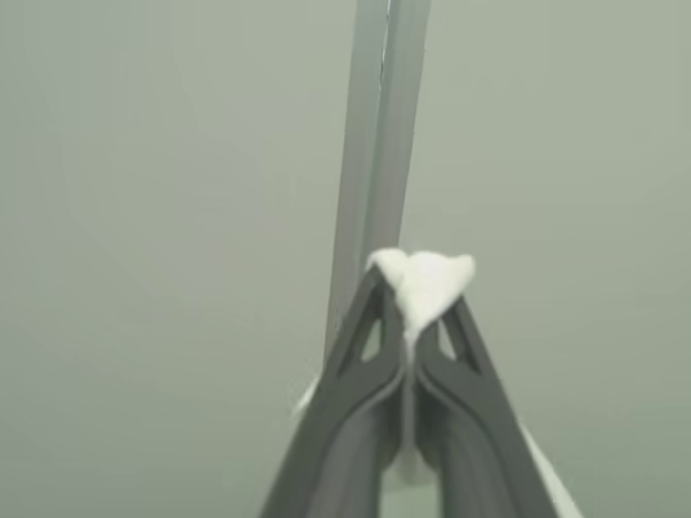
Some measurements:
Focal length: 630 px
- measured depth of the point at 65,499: 62.6 centimetres
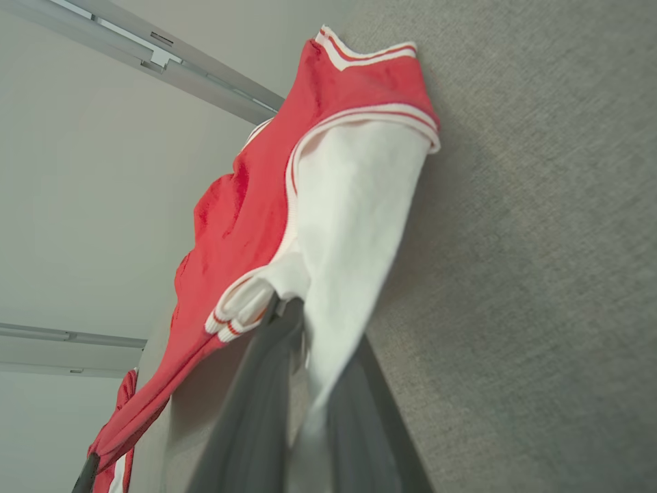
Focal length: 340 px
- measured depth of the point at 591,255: 11.7 centimetres
